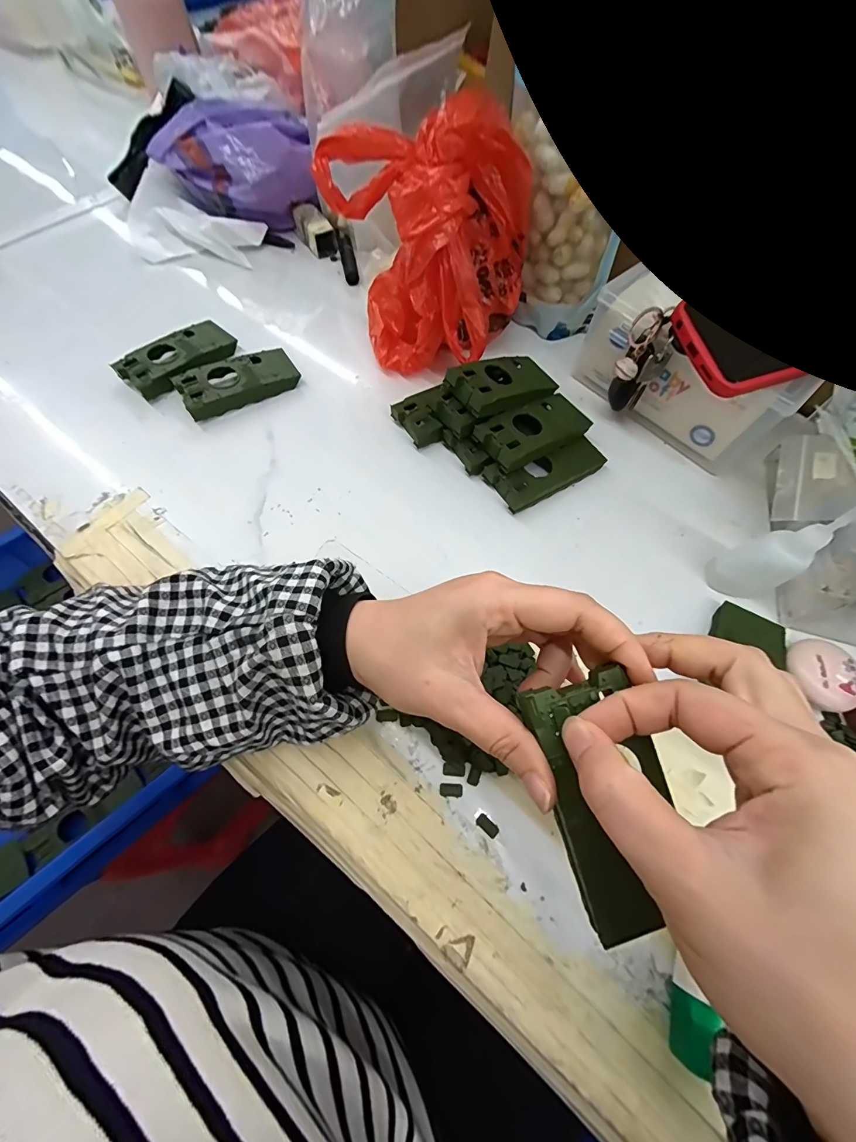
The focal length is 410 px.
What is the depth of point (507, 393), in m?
0.342
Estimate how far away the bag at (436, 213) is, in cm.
35.2
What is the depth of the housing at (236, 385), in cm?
38.2
